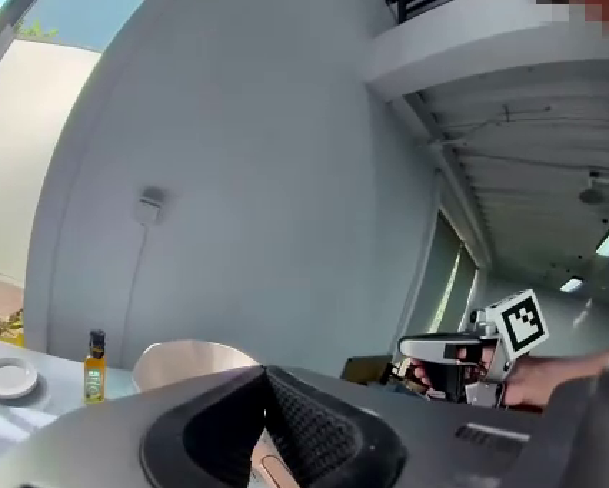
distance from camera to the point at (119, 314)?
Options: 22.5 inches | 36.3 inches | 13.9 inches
22.5 inches
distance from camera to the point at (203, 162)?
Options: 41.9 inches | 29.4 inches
29.4 inches
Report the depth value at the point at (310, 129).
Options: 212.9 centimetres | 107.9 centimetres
107.9 centimetres
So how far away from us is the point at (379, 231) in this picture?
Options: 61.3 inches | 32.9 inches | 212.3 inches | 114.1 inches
61.3 inches
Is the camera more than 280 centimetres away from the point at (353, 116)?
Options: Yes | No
No
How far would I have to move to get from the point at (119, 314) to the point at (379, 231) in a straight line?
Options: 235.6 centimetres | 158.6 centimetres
158.6 centimetres
